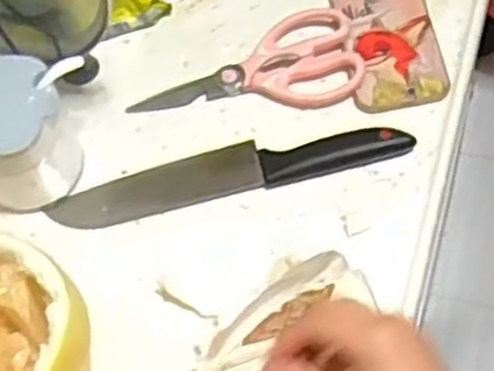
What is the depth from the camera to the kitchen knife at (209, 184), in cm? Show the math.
Edge pixels: (45, 213), (402, 132)
Physical size across the line of sight ≈ 28.8 cm
Size in pixels = √((402 − 45)² + (213 − 132)²) = 366 px
Focal length ≈ 830 px
Depth = focal length × physical size ÷ size in pixels = 830 × 28.8 ÷ 366 = 65.3 cm
